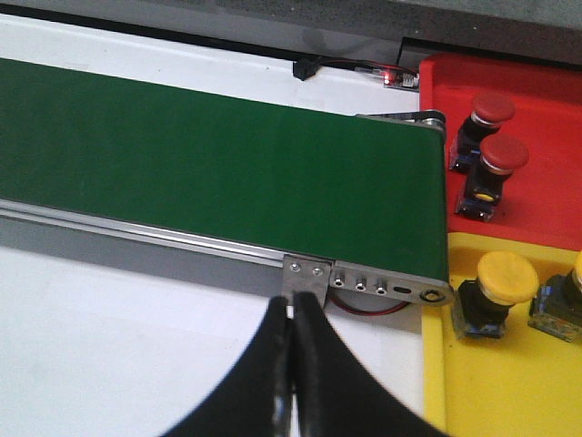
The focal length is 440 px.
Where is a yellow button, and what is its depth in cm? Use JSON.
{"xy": [507, 277], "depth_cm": 28.7}
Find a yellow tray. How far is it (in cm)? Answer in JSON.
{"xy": [514, 384], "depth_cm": 31.9}
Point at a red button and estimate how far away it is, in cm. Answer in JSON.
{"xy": [492, 106], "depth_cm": 39.5}
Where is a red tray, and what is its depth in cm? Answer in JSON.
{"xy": [538, 211], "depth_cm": 42.2}
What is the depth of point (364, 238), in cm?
31.3
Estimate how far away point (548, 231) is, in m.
0.407
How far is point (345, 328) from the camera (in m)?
0.343
